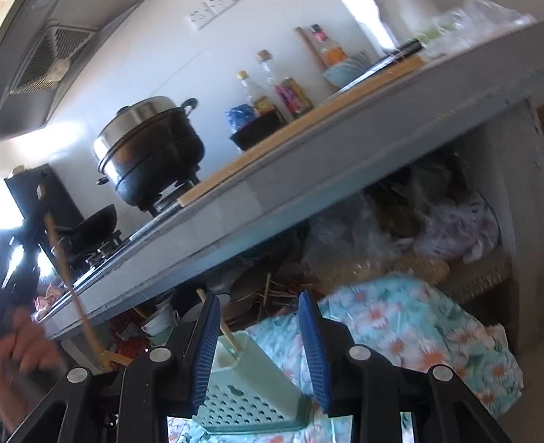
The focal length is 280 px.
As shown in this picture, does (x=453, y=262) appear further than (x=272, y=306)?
No

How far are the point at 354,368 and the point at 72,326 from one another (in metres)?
0.877

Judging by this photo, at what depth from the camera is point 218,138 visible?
3.090 feet

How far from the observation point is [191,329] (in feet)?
0.295

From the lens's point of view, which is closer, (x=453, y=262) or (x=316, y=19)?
(x=453, y=262)

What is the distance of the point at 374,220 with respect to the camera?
0.588m

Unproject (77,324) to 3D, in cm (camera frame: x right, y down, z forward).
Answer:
(-54.9, 28.8, 62.7)

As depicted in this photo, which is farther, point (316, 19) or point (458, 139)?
point (316, 19)

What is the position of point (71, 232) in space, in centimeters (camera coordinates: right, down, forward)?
(-60.7, 2.8, 70.6)

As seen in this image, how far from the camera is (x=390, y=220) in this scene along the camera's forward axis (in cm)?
67.9

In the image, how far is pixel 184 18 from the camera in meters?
0.784

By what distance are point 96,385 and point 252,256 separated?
0.852m

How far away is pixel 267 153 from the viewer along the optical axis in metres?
0.375

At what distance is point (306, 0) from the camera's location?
70.4cm

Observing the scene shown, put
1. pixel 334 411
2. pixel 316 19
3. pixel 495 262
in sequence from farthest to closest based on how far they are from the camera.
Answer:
pixel 316 19
pixel 495 262
pixel 334 411

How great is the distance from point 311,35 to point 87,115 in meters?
0.968

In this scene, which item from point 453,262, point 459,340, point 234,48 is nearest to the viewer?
point 459,340

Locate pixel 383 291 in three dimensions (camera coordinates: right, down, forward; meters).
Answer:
(0.186, 0.115, 0.437)

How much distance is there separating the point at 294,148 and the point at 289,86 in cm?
42.3

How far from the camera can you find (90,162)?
3.528 ft

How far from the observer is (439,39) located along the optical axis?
342 mm

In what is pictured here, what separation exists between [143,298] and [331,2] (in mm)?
1002

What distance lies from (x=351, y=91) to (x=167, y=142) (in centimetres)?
44.2
